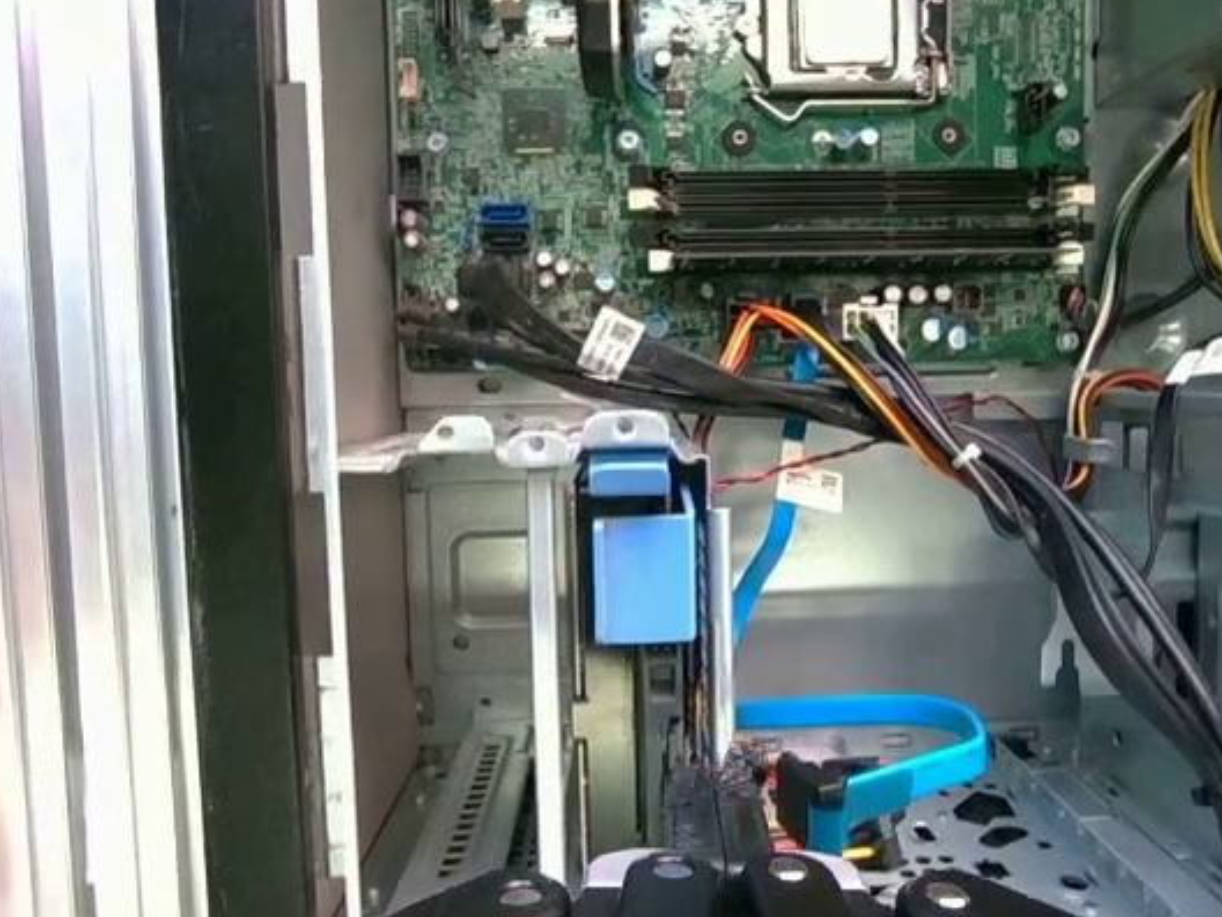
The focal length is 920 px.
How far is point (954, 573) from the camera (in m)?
0.353
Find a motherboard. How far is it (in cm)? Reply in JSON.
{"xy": [690, 98], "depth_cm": 31.8}
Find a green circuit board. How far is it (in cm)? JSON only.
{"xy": [496, 112], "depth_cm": 31.5}
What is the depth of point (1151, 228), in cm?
33.4
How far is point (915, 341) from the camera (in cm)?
32.5
